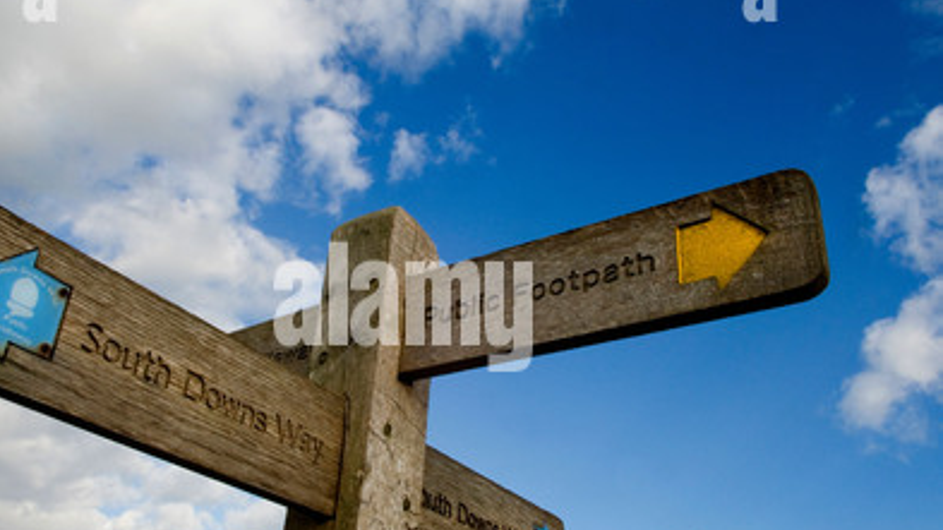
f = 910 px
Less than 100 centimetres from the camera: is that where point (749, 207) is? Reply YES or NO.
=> YES
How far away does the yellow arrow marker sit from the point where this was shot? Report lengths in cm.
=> 82.0 centimetres
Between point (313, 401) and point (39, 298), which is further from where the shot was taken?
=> point (313, 401)
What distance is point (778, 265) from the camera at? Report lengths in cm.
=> 77.9 centimetres
